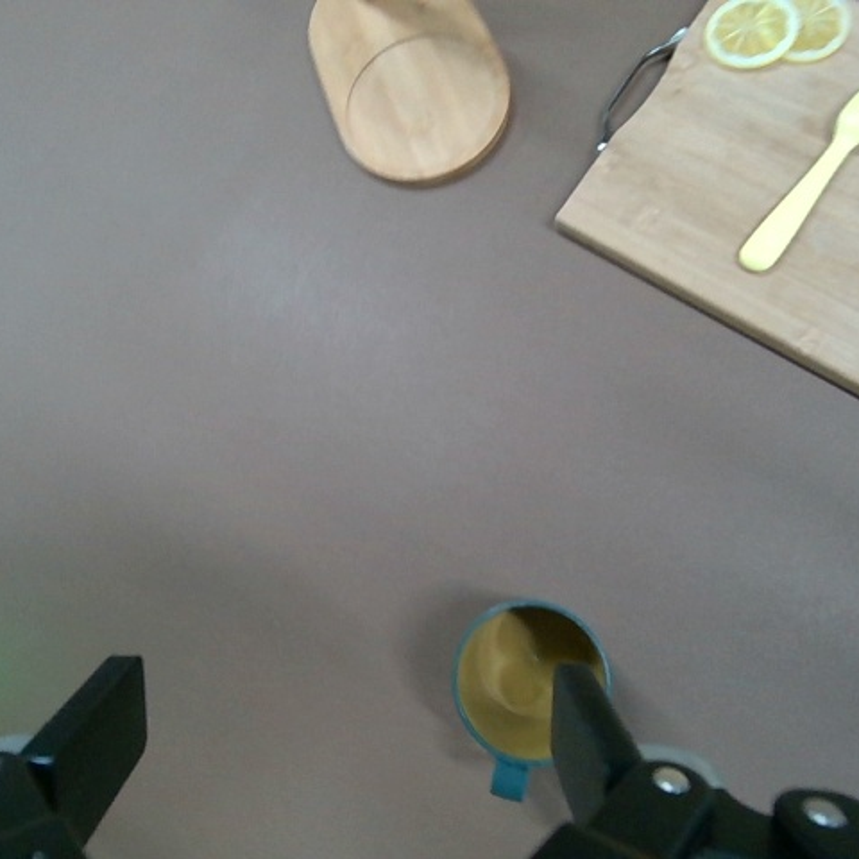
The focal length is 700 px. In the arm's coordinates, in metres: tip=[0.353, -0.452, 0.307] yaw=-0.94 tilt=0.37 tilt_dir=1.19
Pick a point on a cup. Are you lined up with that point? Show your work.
Cup: pixel (523, 689)
Where the gripper would land: (474, 629)
Gap right in the image ~ 0.031 m
Gap up in the image ~ -0.035 m
Image right, in the arm's axes = (cos(yaw), sin(yaw)) = (cos(-0.94), sin(-0.94)) = (0.590, -0.808)
Image up, in the arm's axes = (-sin(yaw), cos(yaw)) = (0.808, 0.590)
Move = gap right * image right + gap up * image up = 0.031 * (0.590, -0.808) + (-0.035) * (0.808, 0.590) = (-0.010, -0.046) m
Goal = tip + move = (0.353, -0.452) + (-0.010, -0.046) = (0.343, -0.498) m
Length of the move = sqrt((-0.010)**2 + (-0.046)**2) = 0.047 m
Lined up (within 0.02 m)? 0.047 >= 0.02, so no
